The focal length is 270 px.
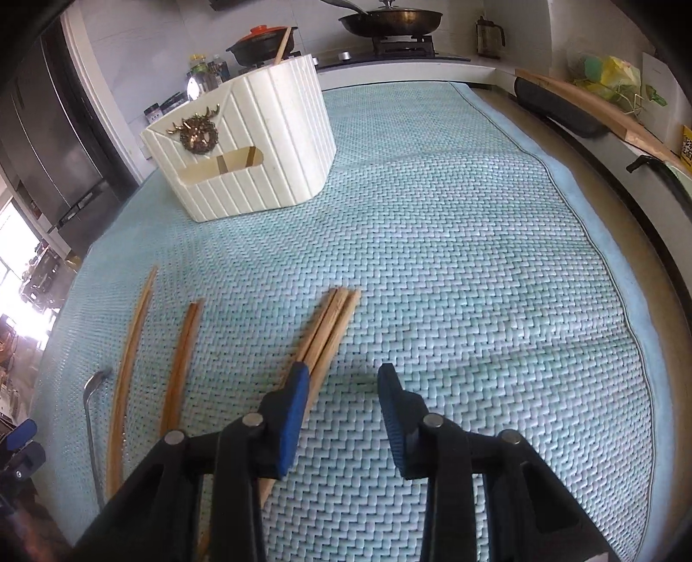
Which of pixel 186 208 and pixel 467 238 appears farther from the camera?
pixel 186 208

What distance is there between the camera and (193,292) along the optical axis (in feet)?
0.622

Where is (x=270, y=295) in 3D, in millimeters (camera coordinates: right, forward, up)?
(-47, 171, 2)

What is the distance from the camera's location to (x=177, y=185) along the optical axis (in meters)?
0.206

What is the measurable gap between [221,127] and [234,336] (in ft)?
0.515

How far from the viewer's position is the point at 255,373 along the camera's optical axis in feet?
0.469

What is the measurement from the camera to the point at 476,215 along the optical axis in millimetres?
178

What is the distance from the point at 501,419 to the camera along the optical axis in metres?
0.101

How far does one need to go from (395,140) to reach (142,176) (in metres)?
0.806

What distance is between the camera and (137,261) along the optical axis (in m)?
0.251

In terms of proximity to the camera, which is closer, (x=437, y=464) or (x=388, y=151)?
(x=437, y=464)

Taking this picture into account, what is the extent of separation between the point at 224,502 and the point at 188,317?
0.160 m

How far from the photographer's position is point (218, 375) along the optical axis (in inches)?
5.78

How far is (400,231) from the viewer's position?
18.1 cm

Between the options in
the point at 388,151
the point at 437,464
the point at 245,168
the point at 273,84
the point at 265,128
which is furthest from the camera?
the point at 388,151

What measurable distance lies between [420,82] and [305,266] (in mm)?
544

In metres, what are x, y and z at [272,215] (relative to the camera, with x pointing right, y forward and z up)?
(-0.063, 0.229, 0.076)
